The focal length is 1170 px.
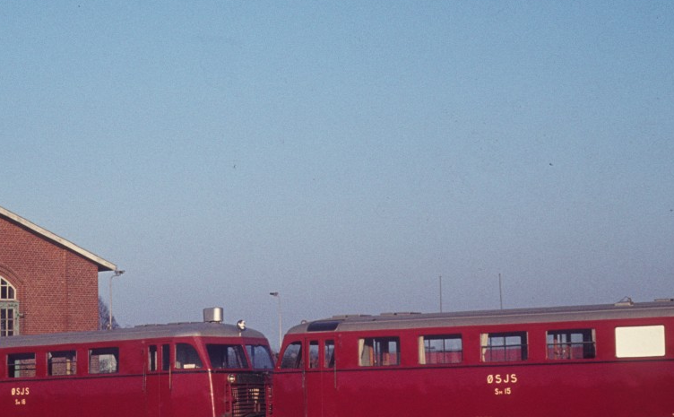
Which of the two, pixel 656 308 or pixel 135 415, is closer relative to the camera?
pixel 656 308

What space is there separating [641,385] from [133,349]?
11.3 m

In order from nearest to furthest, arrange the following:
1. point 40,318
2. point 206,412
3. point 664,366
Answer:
point 664,366 → point 206,412 → point 40,318

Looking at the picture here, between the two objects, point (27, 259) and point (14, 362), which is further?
point (27, 259)

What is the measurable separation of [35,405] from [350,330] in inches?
328

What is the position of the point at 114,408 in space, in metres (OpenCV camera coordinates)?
(-5.00, 4.50, 26.63)

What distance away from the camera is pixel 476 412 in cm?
2333

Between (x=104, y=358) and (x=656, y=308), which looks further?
(x=104, y=358)

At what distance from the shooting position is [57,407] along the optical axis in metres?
27.5

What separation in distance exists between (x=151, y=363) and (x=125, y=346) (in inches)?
33.6

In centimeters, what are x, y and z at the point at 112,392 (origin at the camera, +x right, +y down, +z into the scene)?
(-505, 414, 2667)

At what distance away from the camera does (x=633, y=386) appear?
21891 millimetres

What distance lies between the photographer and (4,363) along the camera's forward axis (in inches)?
1127

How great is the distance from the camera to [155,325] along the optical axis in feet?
88.1

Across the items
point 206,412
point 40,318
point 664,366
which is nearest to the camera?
point 664,366

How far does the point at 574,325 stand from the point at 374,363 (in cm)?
432

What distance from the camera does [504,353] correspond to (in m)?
23.3

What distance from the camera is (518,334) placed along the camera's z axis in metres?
23.1

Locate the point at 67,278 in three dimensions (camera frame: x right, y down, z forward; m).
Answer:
(-9.10, 2.37, 40.20)

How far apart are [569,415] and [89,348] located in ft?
36.9

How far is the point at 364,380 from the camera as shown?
2422cm

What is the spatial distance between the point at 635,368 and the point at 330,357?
645cm

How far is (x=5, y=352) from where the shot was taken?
1129 inches
